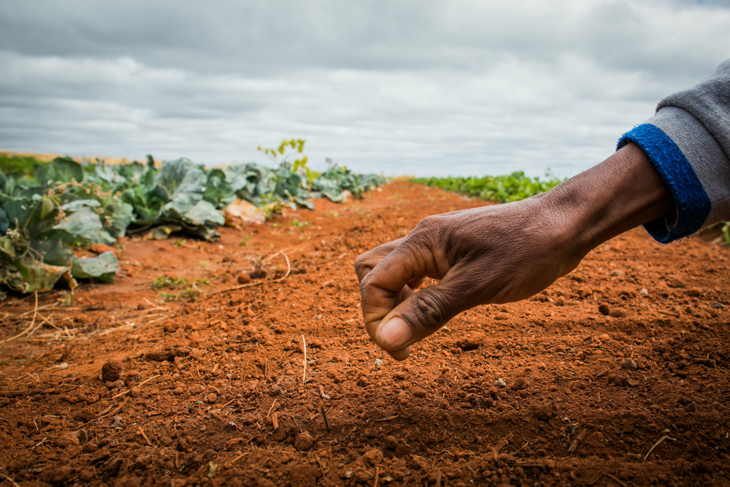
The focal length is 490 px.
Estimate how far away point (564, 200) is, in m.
0.354
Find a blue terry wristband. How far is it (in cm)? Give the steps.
Pixel: (674, 180)
Edge pixels: (648, 123), (691, 234)
Apparent size = sqrt((691 - 648)^2 + (234 - 123)^2) = 119 px
True size: about 8.5 cm
Depth = focal length * true size / apparent size = 490 * 8.5 / 119 = 35.0 cm
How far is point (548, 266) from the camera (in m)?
0.348
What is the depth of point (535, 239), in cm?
34.2
